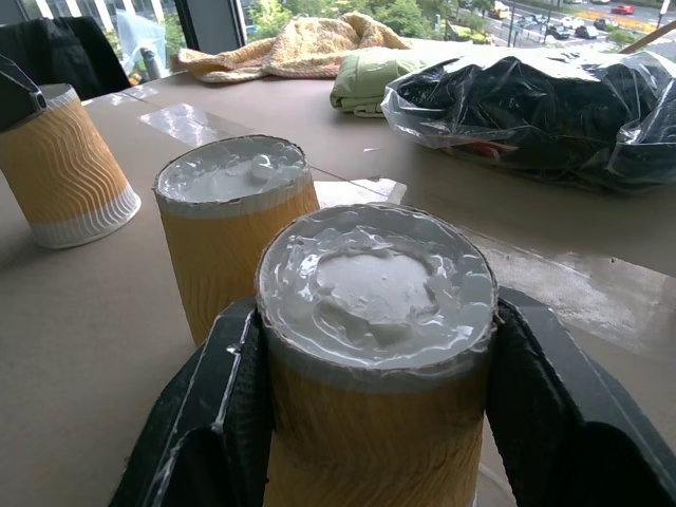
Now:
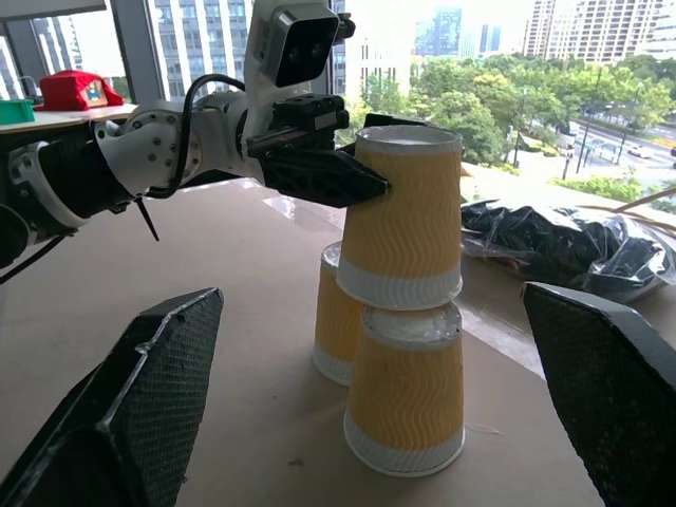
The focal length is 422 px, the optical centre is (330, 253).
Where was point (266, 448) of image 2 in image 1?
out of view
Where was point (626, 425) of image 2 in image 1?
on the gripper
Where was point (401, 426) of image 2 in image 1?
out of view
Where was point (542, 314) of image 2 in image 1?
on the gripper
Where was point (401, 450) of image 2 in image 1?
out of view
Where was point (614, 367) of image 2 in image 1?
on the gripper
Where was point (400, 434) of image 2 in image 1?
out of view
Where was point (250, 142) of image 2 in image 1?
out of view
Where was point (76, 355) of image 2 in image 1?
out of view
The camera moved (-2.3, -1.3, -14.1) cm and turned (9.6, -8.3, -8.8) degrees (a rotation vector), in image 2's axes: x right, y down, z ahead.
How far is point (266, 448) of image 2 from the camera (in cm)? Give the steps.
Same point in image 1: out of view, so can't triangulate
Depth by eye ~ 24.4 cm
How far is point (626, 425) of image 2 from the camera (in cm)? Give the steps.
Same point in image 1: it moves with the camera, so can't triangulate
Depth by eye ~ 6.6 cm
